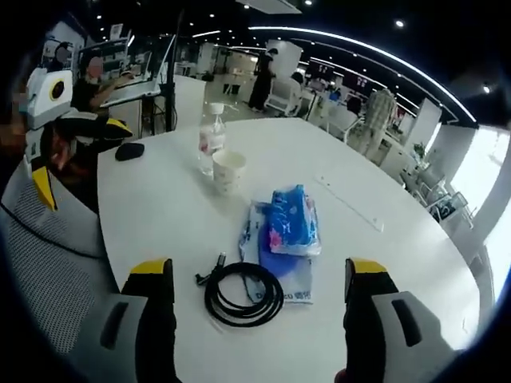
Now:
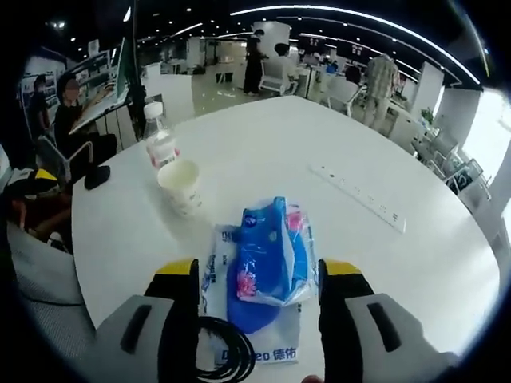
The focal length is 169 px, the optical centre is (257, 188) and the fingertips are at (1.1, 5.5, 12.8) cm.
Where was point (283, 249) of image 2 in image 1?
[303, 216]
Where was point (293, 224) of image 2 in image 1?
[306, 205]
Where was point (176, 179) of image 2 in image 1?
[230, 162]
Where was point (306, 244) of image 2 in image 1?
[313, 221]
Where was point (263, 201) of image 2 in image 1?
[287, 187]
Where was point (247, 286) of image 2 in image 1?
[277, 240]
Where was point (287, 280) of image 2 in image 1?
[307, 234]
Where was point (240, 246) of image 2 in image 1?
[269, 216]
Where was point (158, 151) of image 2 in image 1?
[214, 139]
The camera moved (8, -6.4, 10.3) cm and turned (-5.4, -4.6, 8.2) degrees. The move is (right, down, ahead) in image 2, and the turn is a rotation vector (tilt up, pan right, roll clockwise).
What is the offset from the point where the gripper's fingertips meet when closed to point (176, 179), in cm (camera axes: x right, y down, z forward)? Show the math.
Match in image 1: (230, 162)
Lens distortion: too large to triangulate
Estimated depth ≈ 23.1 cm
Right of the camera ≈ -12.1 cm
Down from the camera ≈ -1.3 cm
From the fingertips = (right, down, depth) − fingertips = (-12.1, -1.3, 23.1) − (1.1, 5.5, 12.8) = (-13.2, -6.8, 10.3) cm
Would closing now pinch that exact spot? no
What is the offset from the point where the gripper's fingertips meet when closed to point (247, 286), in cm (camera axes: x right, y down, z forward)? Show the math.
Match in image 1: (277, 240)
Lens distortion: too large to triangulate
Estimated depth ≈ 17.8 cm
Right of the camera ≈ -1.3 cm
Down from the camera ≈ 11.8 cm
From the fingertips = (right, down, depth) − fingertips = (-1.3, 11.8, 17.8) − (1.1, 5.5, 12.8) = (-2.4, 6.3, 5.0) cm
Would closing now pinch that exact spot? no
